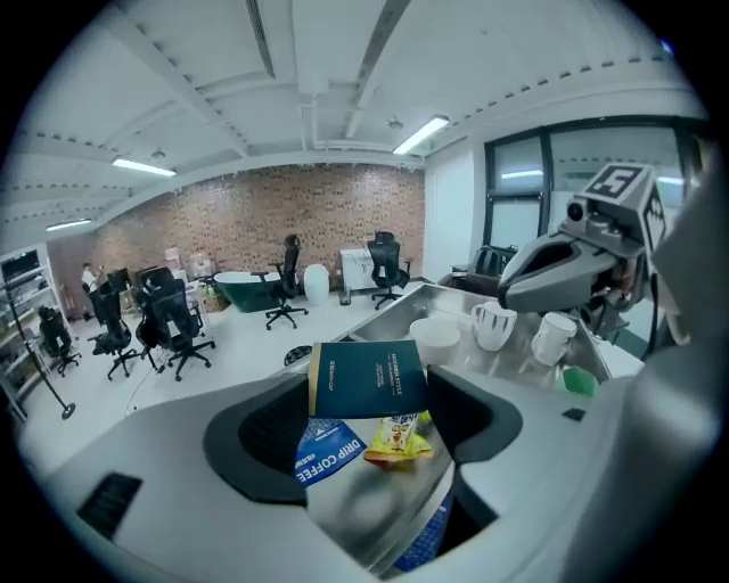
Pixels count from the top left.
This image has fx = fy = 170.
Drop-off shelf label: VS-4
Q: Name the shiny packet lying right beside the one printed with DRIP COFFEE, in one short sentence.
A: A yellow snack packet lies next to the drip coffee packet.
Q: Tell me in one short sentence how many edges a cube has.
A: A cube has twelve edges.
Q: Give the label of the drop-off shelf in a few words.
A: Shelf label VS-4
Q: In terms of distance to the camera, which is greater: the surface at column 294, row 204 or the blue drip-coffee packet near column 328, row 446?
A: the surface at column 294, row 204
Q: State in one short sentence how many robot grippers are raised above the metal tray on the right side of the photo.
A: There is one gripper raised above the tray on the right.
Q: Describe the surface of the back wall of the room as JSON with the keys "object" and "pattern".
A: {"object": "back wall", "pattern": "brick"}
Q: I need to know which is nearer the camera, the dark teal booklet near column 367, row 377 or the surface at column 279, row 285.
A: the dark teal booklet near column 367, row 377
